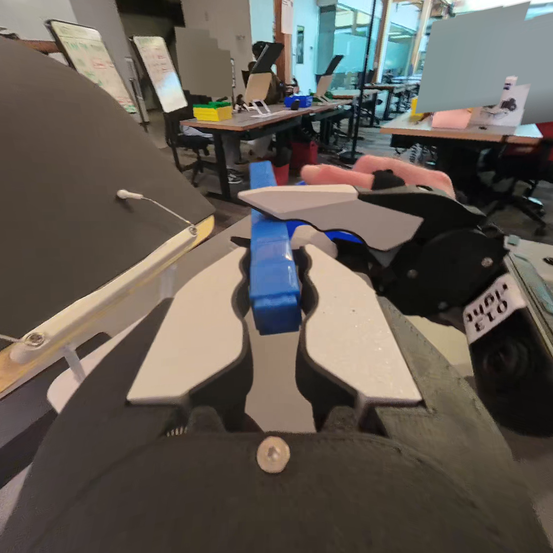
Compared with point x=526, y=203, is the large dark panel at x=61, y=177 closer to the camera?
Yes.
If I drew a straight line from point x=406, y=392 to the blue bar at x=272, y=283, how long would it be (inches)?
2.4 in.
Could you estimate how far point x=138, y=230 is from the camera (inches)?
12.1 in.
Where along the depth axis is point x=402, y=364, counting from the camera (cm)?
7.1 cm.
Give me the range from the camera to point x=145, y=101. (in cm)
417.7 cm.
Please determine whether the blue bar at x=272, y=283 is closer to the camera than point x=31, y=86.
Yes.
